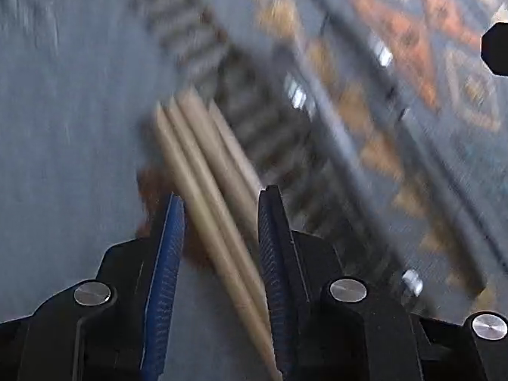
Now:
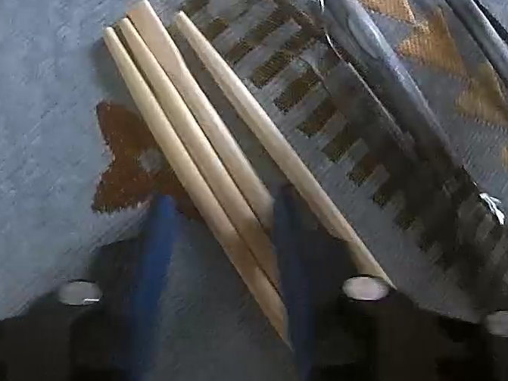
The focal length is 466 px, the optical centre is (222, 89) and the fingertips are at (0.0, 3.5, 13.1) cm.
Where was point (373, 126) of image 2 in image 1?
[338, 211]
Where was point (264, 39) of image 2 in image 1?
[266, 137]
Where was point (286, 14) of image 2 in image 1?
[283, 119]
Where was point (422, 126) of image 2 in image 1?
[371, 215]
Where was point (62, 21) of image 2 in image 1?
[111, 90]
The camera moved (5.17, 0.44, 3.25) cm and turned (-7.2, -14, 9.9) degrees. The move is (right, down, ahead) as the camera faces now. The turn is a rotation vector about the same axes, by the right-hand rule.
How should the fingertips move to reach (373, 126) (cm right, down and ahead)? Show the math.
Same point in image 1: (338, 211)
Lens distortion: small
Without the rotation = (338, 211) rotated by (7.2, 14, -9.9) degrees = (481, 126)
Shift in x = 481 - 373 = 108 px
Pixels from centre = 481 - 222 = 259 px
Depth = (focal length * move right - pixels from centre * move ahead) / shift = (466 * 5.17 - 259 * 3.25) / 108 = (2409.22 - 841.75) / 108 = 1567.47 / 108 = 14.5 cm
Right of the camera: about 4.9 cm
Down from the camera: about 1.2 cm
Offset = (right, down, depth) - fingertips = (4.9, 1.2, 14.5) - (0.0, 3.5, 13.1) = (4.9, -2.3, 1.4) cm
Between the fingers? no
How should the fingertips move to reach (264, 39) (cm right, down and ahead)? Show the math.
Same point in image 1: (266, 137)
Lens distortion: small
Without the rotation = (266, 137) rotated by (7.2, 14, -9.9) degrees = (388, 60)
Shift in x = 388 - 264 = 124 px
Pixels from centre = 388 - 222 = 166 px
Depth = (focal length * move right - pixels from centre * move ahead) / shift = (466 * 5.17 - 166 * 3.25) / 124 = (2409.22 - 539.5) / 124 = 1869.72 / 124 = 15.1 cm
Right of the camera = (x - centre x) * depth / focal length = (264 - 222) * 15.1 / 466 = 1.4 cm
Down from the camera = (y - centre y) * depth / focal length = (39 - 89) * 15.1 / 466 = -1.6 cm
Offset = (right, down, depth) - fingertips = (1.4, -1.6, 15.1) - (0.0, 3.5, 13.1) = (1.4, -5.1, 2.0) cm
Between the fingers? no
